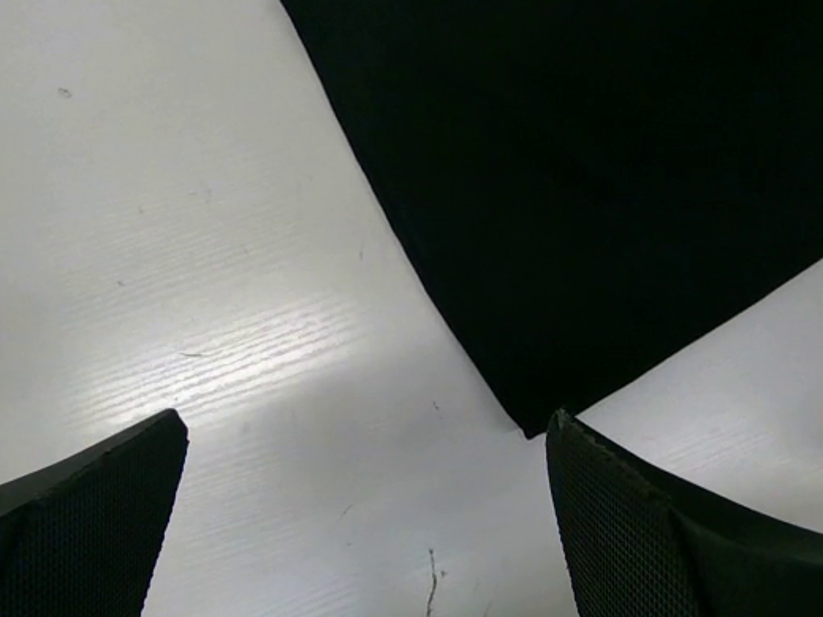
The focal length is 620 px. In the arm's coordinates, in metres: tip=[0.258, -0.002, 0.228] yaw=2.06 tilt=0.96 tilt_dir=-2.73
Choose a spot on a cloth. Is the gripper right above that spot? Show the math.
Cloth: at (656, 138)
Going straight down, the gripper lands at: (337, 407)
Offset right in the image ≈ 0.198 m
Offset up in the image ≈ 0.170 m
Image right, in the arm's axes = (cos(yaw), sin(yaw)) = (cos(2.06), sin(2.06)) = (-0.470, 0.883)
Image up, in the arm's axes = (-sin(yaw), cos(yaw)) = (-0.883, -0.470)
Move = offset right × image right + offset up × image up = 0.198 × (-0.470, 0.883) + 0.170 × (-0.883, -0.470) = (-0.243, 0.095) m
New position = tip + move = (0.258, -0.002) + (-0.243, 0.095) = (0.015, 0.093) m
Distance to move = √((-0.243)² + 0.095²) = 0.261 m
Lined up (within 0.02 m)? 0.261 ≥ 0.02, so no
